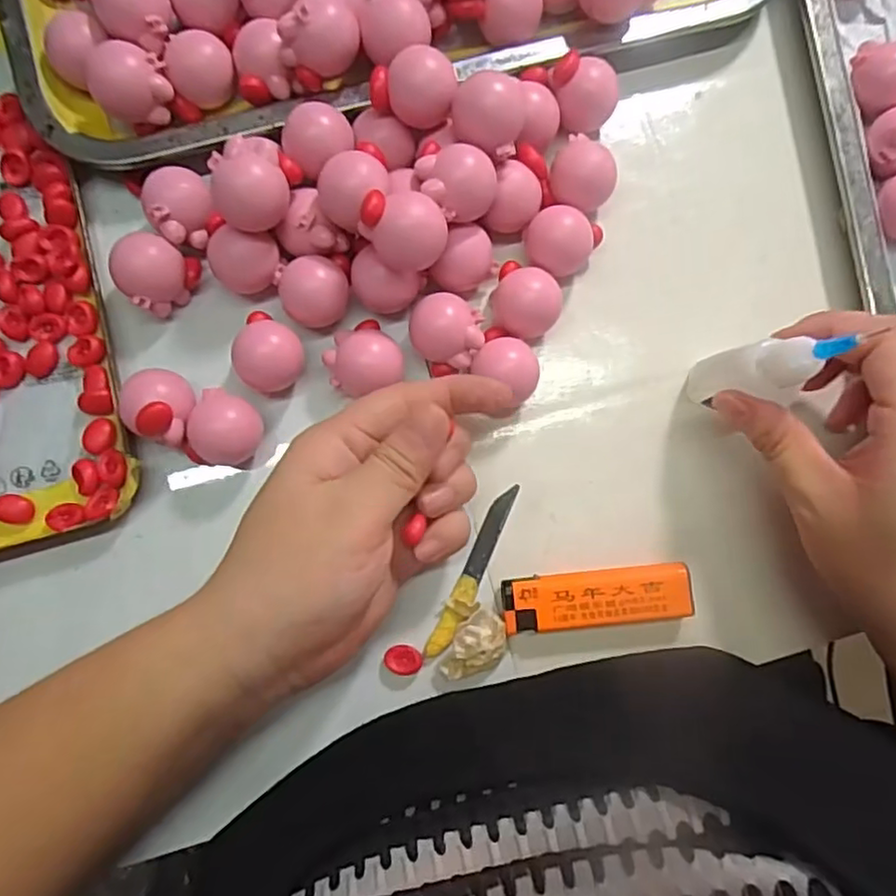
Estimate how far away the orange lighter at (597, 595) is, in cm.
27.3
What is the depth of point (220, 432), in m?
0.26
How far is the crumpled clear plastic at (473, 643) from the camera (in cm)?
26.6
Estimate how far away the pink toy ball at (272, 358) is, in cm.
27.0
